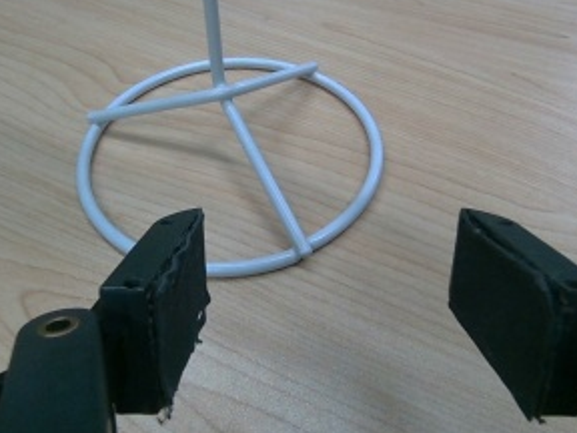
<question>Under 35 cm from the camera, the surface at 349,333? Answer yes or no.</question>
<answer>yes</answer>
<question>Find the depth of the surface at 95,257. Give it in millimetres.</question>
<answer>approximately 165 mm</answer>
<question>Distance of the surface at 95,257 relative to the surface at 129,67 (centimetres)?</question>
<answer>approximately 12.6 cm</answer>
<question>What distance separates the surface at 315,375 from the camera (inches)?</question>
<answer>approximately 5.4 in</answer>
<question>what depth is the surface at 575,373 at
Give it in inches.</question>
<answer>approximately 2.8 in</answer>
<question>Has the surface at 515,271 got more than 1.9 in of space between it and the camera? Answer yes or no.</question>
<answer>yes</answer>
